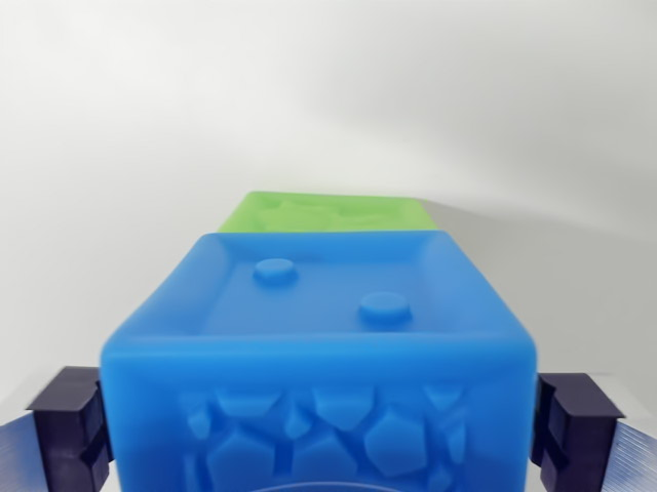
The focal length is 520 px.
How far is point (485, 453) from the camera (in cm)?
7.2
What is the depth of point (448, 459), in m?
0.072
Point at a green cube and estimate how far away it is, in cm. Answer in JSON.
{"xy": [263, 210], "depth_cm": 14.5}
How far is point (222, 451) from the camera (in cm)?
7.0
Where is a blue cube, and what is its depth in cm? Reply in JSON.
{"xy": [336, 359], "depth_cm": 6.7}
